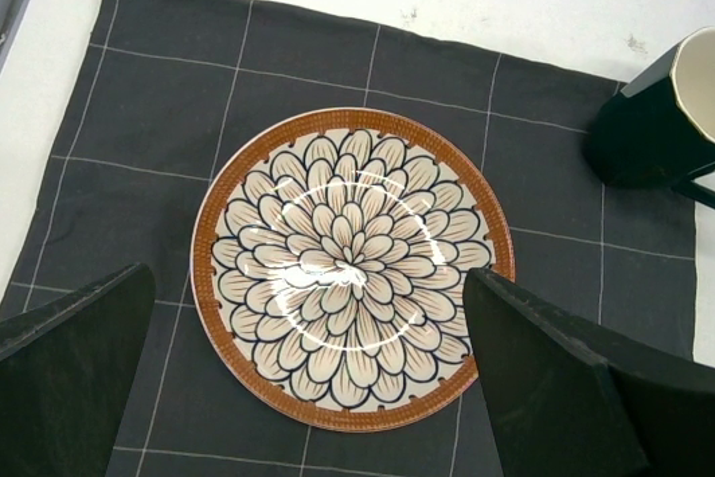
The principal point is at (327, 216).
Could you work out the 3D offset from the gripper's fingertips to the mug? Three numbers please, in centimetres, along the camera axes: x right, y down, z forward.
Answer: (21.0, -7.1, 14.6)
